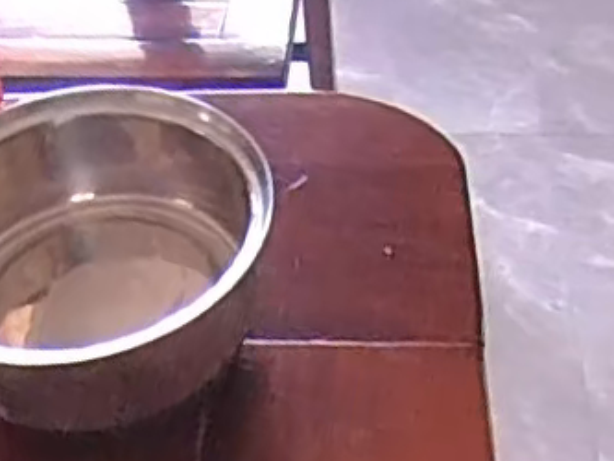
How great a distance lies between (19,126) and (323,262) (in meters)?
0.164

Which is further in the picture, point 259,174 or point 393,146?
point 393,146

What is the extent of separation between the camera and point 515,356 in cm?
136.2

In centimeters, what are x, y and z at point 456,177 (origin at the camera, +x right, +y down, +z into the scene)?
(8.1, -2.9, 57.2)

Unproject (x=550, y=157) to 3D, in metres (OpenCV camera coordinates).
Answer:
(0.367, -0.112, 1.591)

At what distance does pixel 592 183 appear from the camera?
1.571 metres

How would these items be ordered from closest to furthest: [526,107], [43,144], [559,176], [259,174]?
[259,174] < [43,144] < [559,176] < [526,107]

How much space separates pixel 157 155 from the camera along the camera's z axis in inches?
19.86

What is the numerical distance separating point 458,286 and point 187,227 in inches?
5.45

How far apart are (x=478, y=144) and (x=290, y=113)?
111.4 centimetres

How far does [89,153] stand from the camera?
0.500 metres

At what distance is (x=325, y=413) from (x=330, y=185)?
0.139 meters

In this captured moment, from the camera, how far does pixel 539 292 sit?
144.0 centimetres

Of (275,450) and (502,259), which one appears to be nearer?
(275,450)

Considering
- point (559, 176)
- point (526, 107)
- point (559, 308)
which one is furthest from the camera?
point (526, 107)

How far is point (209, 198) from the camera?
20.19 inches

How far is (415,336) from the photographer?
50.0 cm

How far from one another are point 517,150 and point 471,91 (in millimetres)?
191

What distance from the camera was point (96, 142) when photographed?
497 millimetres

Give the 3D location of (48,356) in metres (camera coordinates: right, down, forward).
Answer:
(-0.096, 0.047, 0.384)

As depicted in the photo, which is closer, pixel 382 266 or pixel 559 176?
pixel 382 266

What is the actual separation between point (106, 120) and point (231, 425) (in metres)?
0.155

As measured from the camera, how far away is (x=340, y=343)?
49.7cm
